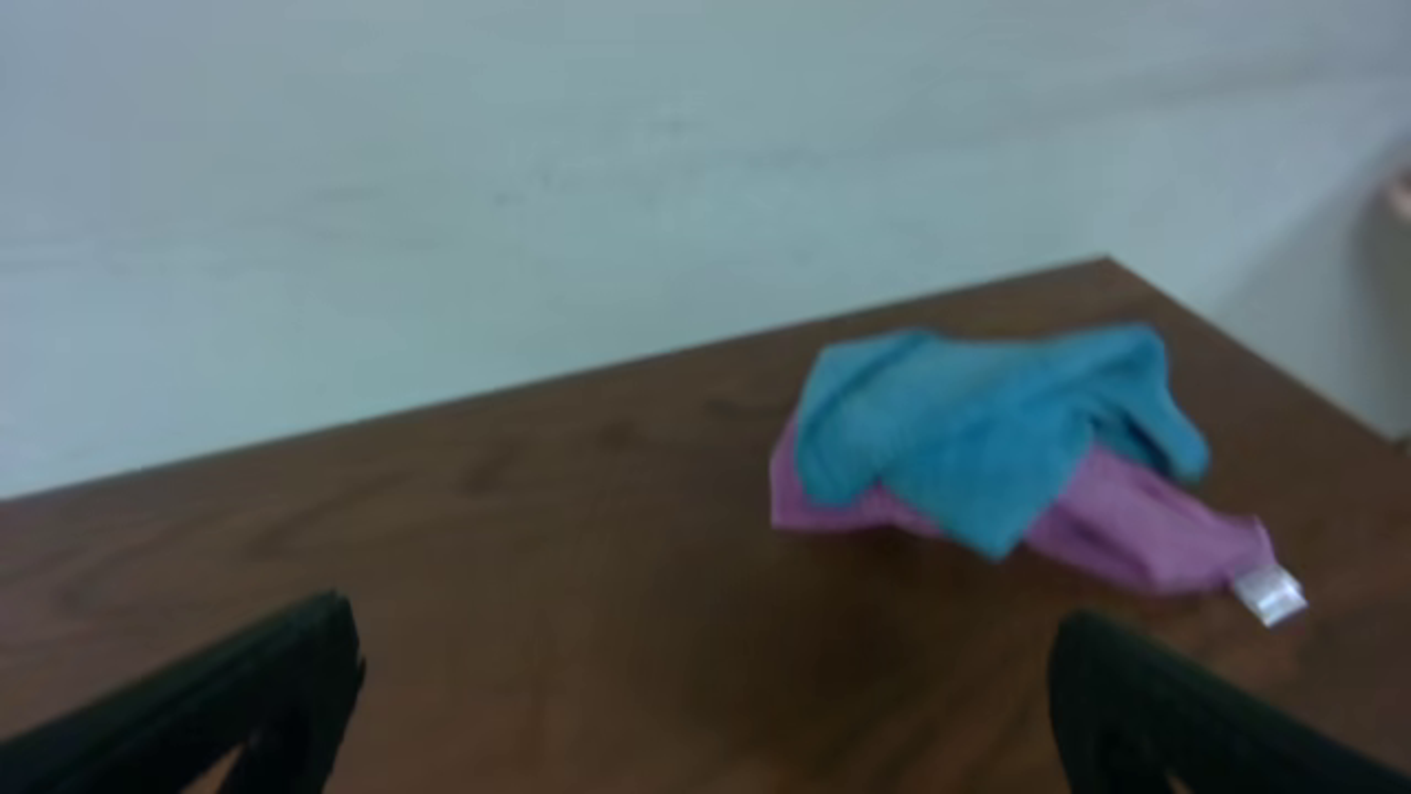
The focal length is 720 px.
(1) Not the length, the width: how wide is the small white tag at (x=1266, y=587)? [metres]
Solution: 0.030 metres
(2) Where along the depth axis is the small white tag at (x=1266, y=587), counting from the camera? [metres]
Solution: 0.349 metres
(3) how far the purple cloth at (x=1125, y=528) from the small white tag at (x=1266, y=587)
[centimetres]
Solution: 7.4 centimetres
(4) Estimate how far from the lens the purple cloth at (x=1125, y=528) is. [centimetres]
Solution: 35.3 centimetres
